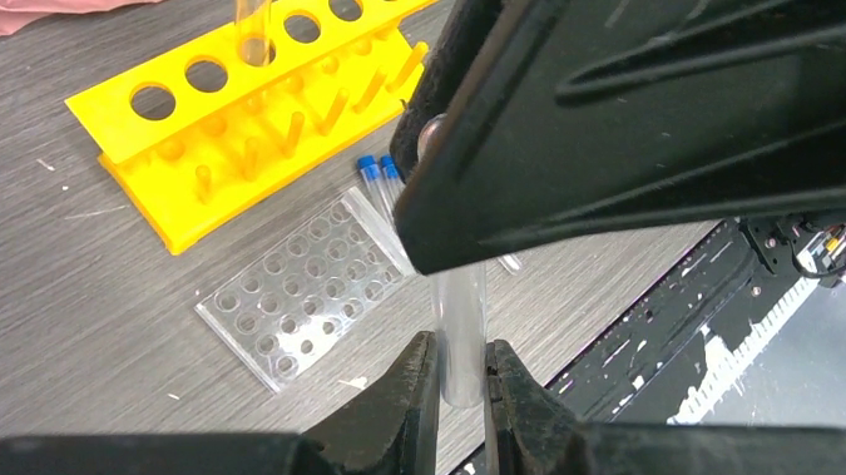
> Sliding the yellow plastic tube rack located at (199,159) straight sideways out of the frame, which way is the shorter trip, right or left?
Left.
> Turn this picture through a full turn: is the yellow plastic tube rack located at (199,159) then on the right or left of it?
Left.
